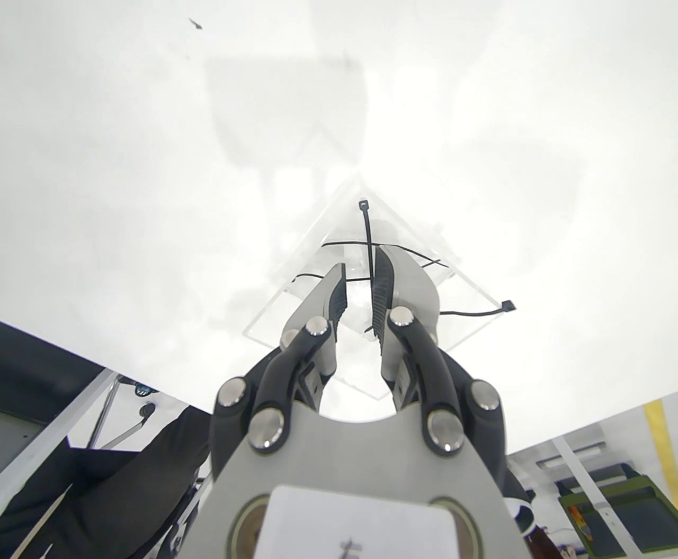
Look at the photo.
lens-to-spot at pixel (564, 370) distance = 21.0 centimeters
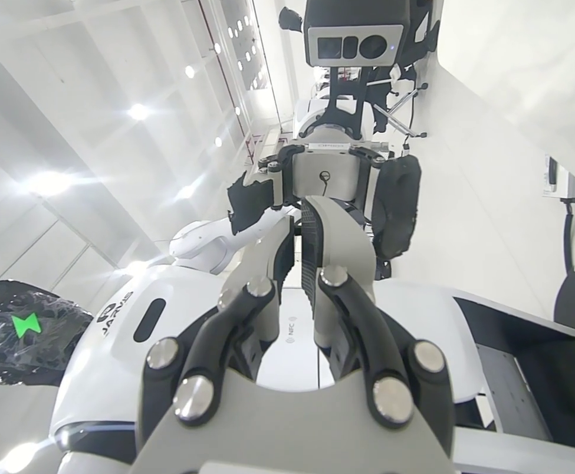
lens-to-spot at pixel (504, 188) distance = 140.1 centimeters
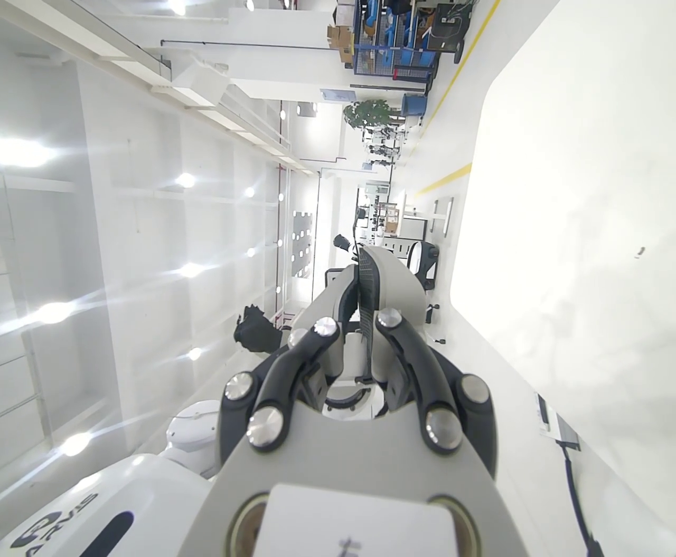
lens-to-spot at pixel (304, 74) distance = 450.4 centimeters
